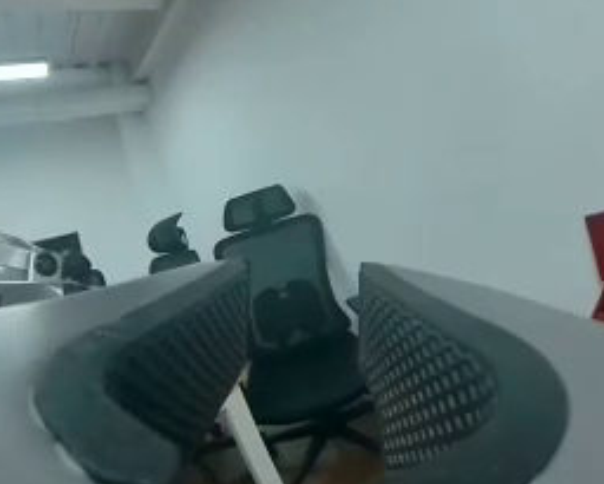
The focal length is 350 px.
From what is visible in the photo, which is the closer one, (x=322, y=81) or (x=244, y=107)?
(x=322, y=81)

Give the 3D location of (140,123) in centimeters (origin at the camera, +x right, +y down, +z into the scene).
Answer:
(-122.0, -80.9, 243.4)

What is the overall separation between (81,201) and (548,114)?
2.694 metres

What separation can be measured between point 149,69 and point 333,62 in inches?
67.17

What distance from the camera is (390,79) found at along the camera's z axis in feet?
3.045

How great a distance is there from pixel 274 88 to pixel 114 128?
174.5cm

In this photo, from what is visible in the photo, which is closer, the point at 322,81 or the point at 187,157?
the point at 322,81

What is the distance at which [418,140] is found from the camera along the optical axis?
949mm

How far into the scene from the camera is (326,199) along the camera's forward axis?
1316 mm

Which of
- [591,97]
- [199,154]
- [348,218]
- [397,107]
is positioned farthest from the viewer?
[199,154]

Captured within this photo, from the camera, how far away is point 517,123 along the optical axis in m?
0.737

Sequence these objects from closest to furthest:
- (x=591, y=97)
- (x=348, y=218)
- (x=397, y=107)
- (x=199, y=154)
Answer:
(x=591, y=97), (x=397, y=107), (x=348, y=218), (x=199, y=154)

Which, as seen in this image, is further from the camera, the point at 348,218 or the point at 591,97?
the point at 348,218

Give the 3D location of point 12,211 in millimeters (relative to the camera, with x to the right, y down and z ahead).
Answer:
(-1941, -59, 2101)

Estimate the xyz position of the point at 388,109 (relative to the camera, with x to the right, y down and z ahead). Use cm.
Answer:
(25.7, -37.5, 97.8)

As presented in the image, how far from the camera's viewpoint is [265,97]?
4.463 ft

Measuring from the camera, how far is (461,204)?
935 millimetres

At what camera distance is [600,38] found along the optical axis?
0.533m

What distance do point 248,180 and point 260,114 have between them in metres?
0.344

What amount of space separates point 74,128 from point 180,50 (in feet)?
3.738

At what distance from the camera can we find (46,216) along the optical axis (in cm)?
221.9

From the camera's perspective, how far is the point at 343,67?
1029 millimetres

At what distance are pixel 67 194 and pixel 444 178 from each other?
2.441 meters
